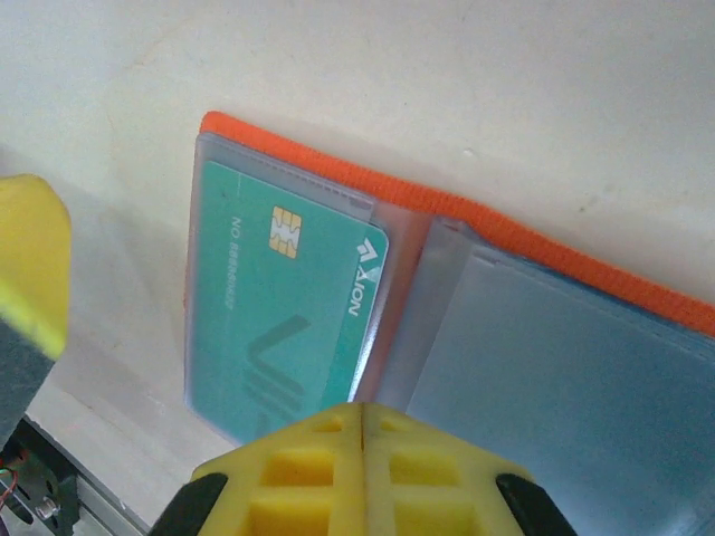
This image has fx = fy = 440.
Point (210, 24) and point (655, 146): which one is nearer to the camera?
Answer:
point (655, 146)
Let me know the depth of point (402, 144).
Answer:
9.3cm
Could you estimate how far point (419, 361) is from the camera?
Answer:
10.2cm
How far away does point (25, 316) sit from the point where this was shot?
Answer:
8.8cm
